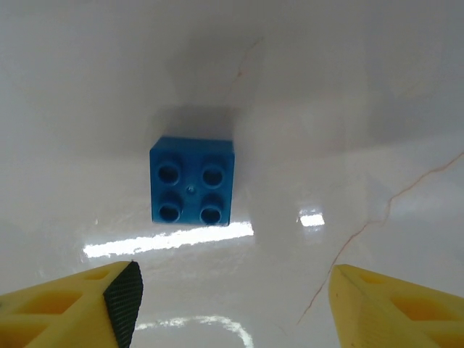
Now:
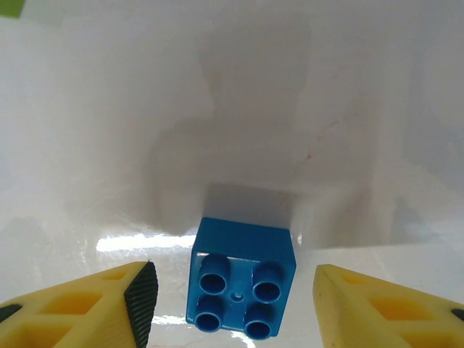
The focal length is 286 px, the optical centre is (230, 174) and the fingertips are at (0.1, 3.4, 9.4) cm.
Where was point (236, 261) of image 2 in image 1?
[187, 157]
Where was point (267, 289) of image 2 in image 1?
[213, 176]
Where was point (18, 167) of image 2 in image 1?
out of view
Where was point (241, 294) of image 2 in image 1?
[193, 188]
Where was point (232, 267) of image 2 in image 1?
[184, 163]
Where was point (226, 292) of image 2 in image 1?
[181, 185]
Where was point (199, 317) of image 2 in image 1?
[161, 208]
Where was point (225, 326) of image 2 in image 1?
[185, 220]
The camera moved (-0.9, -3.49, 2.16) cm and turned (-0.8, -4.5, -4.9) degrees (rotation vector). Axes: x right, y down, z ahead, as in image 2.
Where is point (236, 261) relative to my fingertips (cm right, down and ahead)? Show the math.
Same point in image 1: (187, 157)
Lens distortion: small
Without the rotation = (187, 157) rotated by (0.8, 4.5, 4.9) degrees = (211, 151)
Shift in y = 151 − 261 = -110 px
Pixels from centre = 151 − 174 = -23 px
Depth = (focal length × move down − pixels from centre × move ahead) / shift = (286 × (-3.49) − (-23) × 2.16) / (-110) = (-998.14 − (-49.68)) / (-110) = -948.46 / (-110) = 8.6 cm
Right of the camera = (x − centre x) × depth / focal length = (236 − 230) × 8.6 / 286 = 0.2 cm
Down from the camera = (y − centre y) × depth / focal length = (261 − 174) × 8.6 / 286 = 2.6 cm
From the fingertips = (right, down, depth) − fingertips = (0.2, 2.6, 8.6) − (0.1, 3.4, 9.4) = (0.1, -0.8, -0.8) cm
Between the fingers? yes
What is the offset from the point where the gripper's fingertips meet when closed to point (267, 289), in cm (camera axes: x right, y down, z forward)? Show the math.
Same point in image 1: (213, 176)
Lens distortion: small
Without the rotation = (213, 176) rotated by (0.8, 4.5, 4.9) degrees = (236, 172)
Shift in y = 172 − 289 = -117 px
Pixels from centre = 172 − 174 = -2 px
Depth = (focal length × move down − pixels from centre × move ahead) / shift = (286 × (-3.49) − (-2) × 2.16) / (-117) = (-998.14 − (-4.32)) / (-117) = -993.82 / (-117) = 8.5 cm
Right of the camera = (x − centre x) × depth / focal length = (267 − 230) × 8.5 / 286 = 1.1 cm
Down from the camera = (y − centre y) × depth / focal length = (289 − 174) × 8.5 / 286 = 3.4 cm
From the fingertips = (right, down, depth) − fingertips = (1.1, 3.4, 8.5) − (0.1, 3.4, 9.4) = (1.0, 0.0, -0.9) cm
Between the fingers? yes
